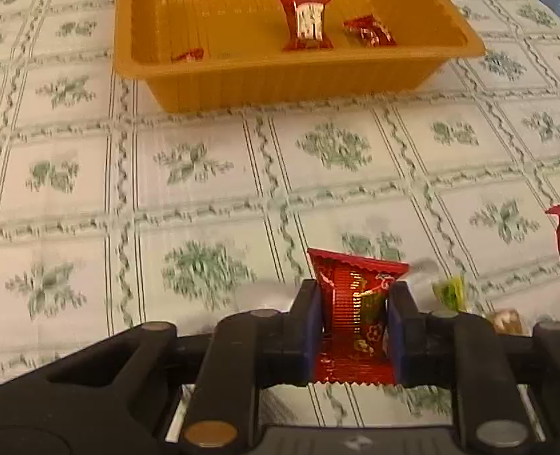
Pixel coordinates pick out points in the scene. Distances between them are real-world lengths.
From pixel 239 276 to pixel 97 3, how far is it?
0.331 m

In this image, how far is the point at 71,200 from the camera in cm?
31.1

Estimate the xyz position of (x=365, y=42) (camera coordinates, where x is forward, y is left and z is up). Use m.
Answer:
(0.423, -0.075, 0.167)

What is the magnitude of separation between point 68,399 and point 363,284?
0.101 m

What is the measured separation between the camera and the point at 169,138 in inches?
13.74

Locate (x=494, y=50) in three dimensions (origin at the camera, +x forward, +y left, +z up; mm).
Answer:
(447, -215, 179)

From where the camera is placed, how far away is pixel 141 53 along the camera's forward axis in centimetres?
33.3

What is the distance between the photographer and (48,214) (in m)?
0.303

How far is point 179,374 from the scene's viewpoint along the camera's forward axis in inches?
3.79

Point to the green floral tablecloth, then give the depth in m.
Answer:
(102,176), 0.325 m

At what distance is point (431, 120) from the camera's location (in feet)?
1.242

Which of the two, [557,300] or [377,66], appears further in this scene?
[377,66]

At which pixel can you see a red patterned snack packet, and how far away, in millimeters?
[359,316], 148 millimeters

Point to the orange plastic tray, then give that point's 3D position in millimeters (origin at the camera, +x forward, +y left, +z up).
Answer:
[297, 84], at (353, -12, 104)

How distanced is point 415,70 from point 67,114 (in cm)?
27.5

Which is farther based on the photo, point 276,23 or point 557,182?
point 276,23

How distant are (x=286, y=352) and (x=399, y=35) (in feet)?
1.315

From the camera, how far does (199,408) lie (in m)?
0.072

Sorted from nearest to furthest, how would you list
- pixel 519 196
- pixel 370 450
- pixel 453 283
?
pixel 370 450
pixel 453 283
pixel 519 196

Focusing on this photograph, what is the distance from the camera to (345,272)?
0.155 meters
